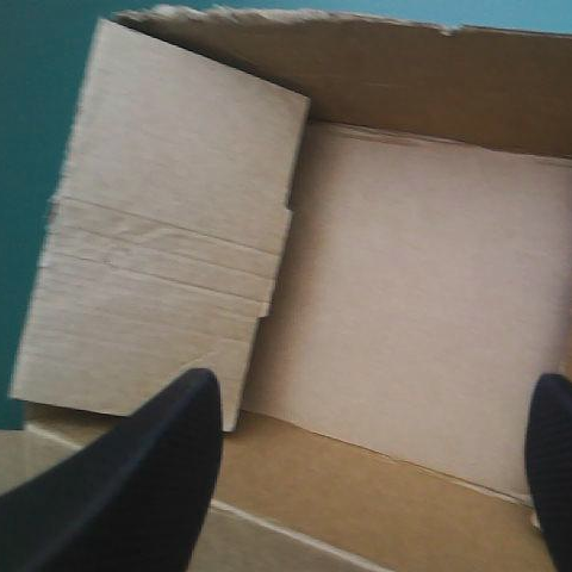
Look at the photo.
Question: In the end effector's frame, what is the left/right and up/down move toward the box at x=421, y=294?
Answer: Right by 1.1in and down by 2.4in

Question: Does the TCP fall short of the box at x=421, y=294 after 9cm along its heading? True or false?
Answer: True

